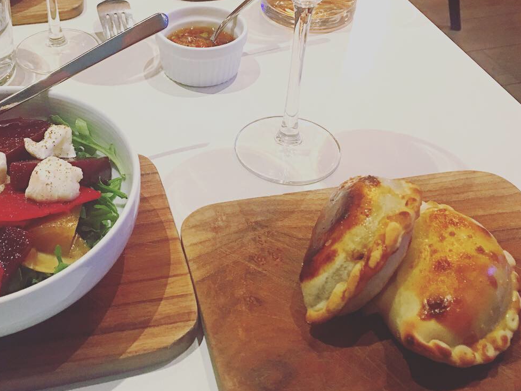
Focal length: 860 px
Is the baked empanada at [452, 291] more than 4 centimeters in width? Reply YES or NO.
YES.

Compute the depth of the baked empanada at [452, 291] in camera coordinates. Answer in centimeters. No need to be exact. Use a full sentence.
Relative to the camera, the baked empanada at [452, 291] sits at a depth of 43 centimeters.

